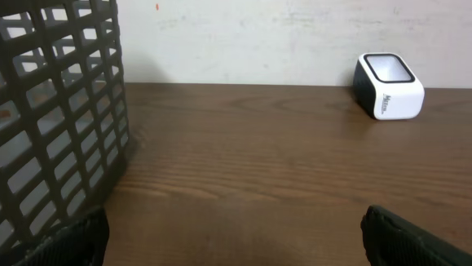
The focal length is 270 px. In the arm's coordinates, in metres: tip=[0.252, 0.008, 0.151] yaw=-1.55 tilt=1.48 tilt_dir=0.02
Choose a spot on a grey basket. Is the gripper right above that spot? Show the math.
Grey basket: at (50, 132)
Spot straight below the gripper: below the image
Offset right in the image: about -0.141 m
Offset up in the image: about 0.106 m
Image right, in the arm's axes = (cos(yaw), sin(yaw)) = (cos(-1.55), sin(-1.55)) = (0.021, -1.000)
Image up, in the arm's axes = (-sin(yaw), cos(yaw)) = (1.000, 0.021)
Move = offset right * image right + offset up * image up = -0.141 * (0.021, -1.000) + 0.106 * (1.000, 0.021) = (0.103, 0.143) m
New position = tip + move = (0.252, 0.008) + (0.103, 0.143) = (0.355, 0.151) m
Distance to move = sqrt(0.103^2 + 0.143^2) = 0.176 m
Lined up (within 0.02 m)? 0.176 >= 0.02, so no
